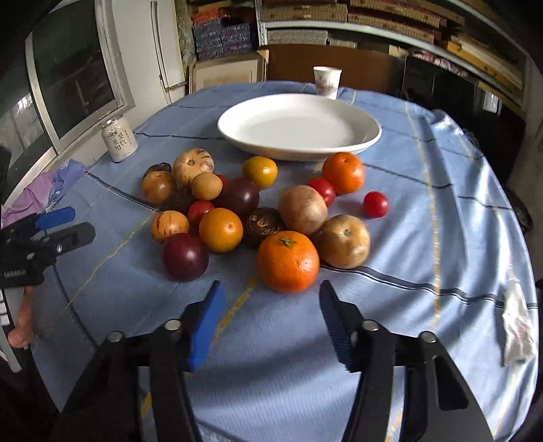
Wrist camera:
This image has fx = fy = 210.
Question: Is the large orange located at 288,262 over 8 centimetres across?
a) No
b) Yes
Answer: a)

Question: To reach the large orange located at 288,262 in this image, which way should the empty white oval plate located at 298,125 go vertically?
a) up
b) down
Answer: b)

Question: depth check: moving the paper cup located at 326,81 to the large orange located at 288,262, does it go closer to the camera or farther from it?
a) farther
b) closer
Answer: b)

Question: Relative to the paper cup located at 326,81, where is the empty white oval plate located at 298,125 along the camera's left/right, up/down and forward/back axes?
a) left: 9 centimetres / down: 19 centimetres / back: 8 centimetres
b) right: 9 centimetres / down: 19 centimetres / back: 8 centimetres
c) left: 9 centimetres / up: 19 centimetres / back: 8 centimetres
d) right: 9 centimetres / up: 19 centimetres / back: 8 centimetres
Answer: a)

